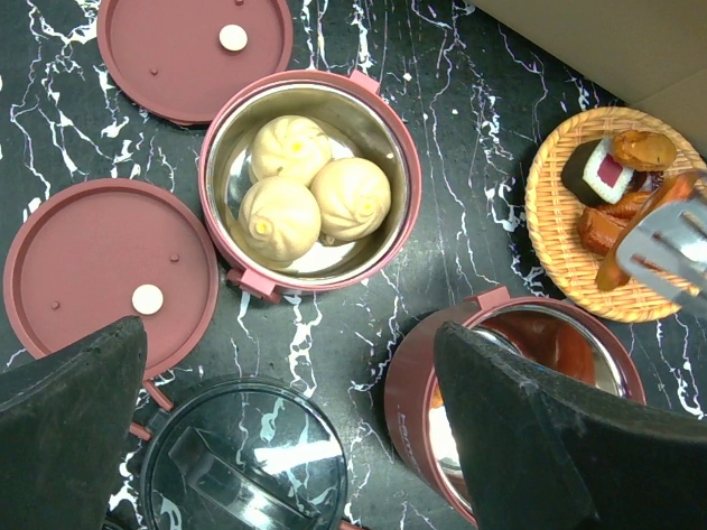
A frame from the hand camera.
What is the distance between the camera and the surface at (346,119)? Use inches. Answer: Around 13.7 in.
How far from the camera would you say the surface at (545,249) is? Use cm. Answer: Estimated at 39.6 cm.
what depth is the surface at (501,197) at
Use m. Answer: 0.417 m.
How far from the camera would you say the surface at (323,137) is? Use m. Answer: The depth is 0.345 m.
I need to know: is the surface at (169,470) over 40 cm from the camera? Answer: no
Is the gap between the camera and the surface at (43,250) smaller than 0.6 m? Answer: yes
